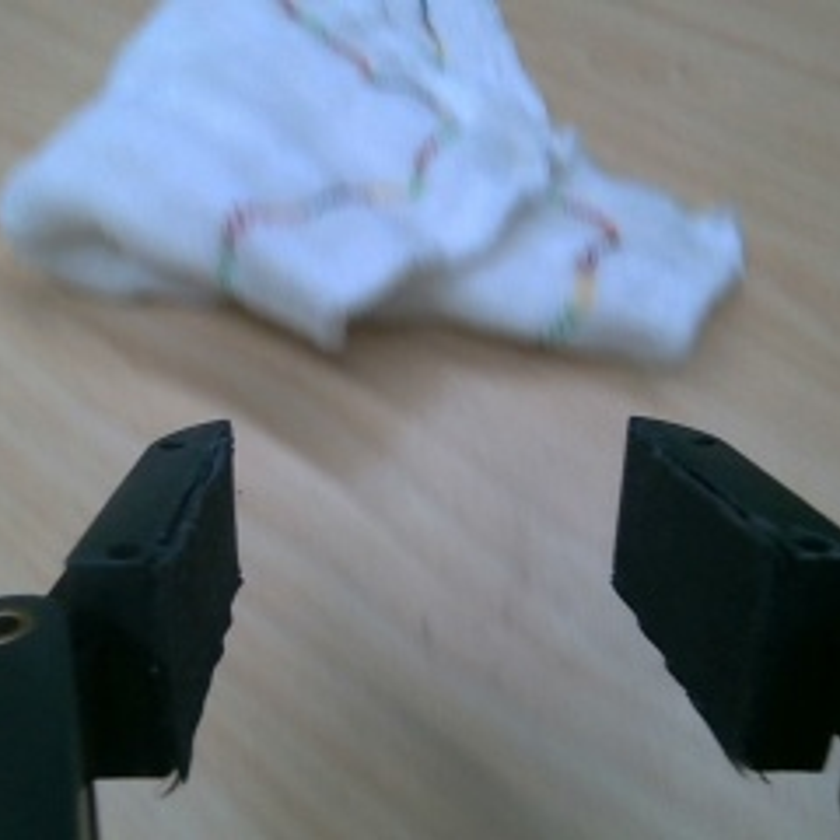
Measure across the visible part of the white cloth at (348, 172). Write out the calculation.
Actual span ≈ 16.6 cm
Edges: (23, 162), (629, 182)
Span in pixels = √((629 - 23)² + (182 - 162)²) = 606 px
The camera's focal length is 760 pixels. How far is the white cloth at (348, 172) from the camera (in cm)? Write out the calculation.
Depth = focal length · actual span / span in pixels = 760 · 16.6 / 606 = 20.8 cm
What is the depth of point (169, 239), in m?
0.186
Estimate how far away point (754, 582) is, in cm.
7.1
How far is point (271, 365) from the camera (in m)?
0.191
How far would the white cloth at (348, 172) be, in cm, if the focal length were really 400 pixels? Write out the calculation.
Depth = focal length · actual span / span in pixels = 400 · 16.6 / 606 = 11.0 cm
